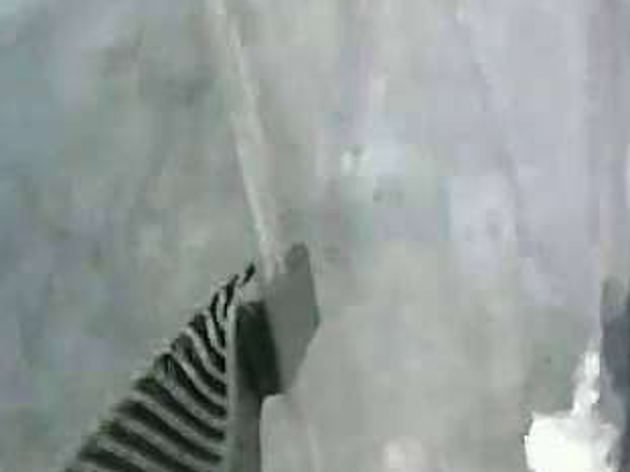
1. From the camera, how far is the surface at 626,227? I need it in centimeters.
22.0
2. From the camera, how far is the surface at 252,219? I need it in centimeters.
23.0
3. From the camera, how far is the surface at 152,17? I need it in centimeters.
22.6
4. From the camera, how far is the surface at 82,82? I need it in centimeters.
23.0
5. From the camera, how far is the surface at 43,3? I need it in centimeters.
22.9
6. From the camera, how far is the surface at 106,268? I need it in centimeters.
23.5
